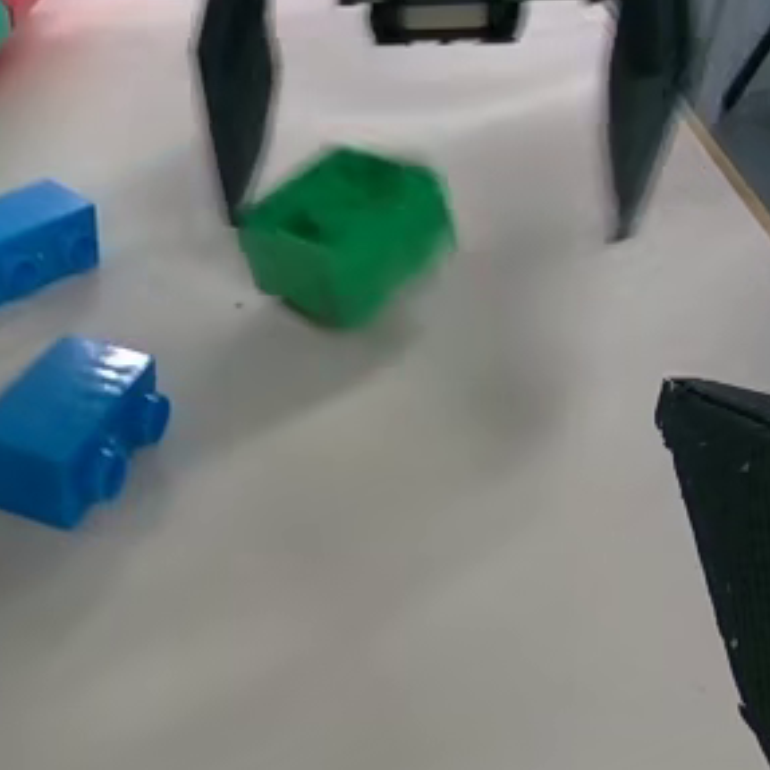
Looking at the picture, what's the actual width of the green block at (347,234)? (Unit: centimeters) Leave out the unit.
4.5
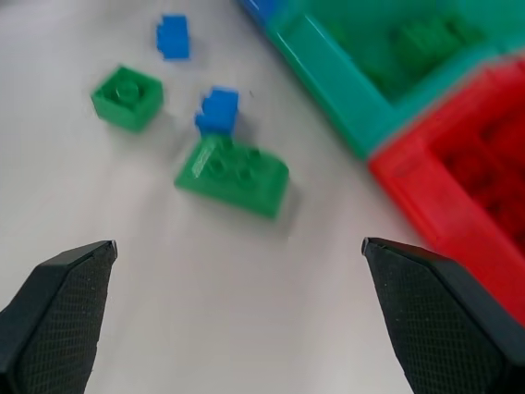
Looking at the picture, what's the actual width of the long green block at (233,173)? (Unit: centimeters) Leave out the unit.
3.3
